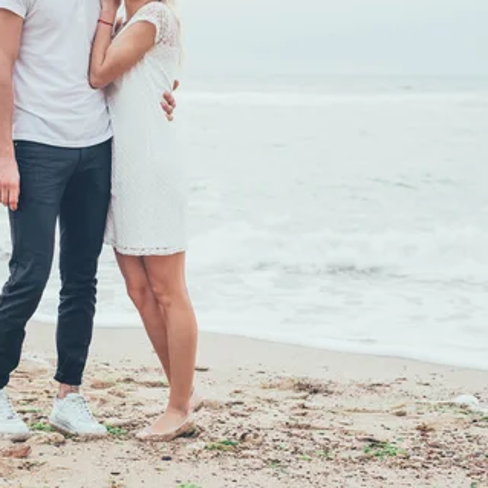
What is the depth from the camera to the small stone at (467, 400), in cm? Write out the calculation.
Edges: (452, 398), (480, 402)
Real size across the view ~ 13.6 cm
Size in pixels = sqrt((480 - 452)**2 + (402 - 398)**2) = 28 px
Focal length ~ 960 px
Depth = focal length * real size / size in pixels = 960 * 13.6 / 28 = 466.3 cm
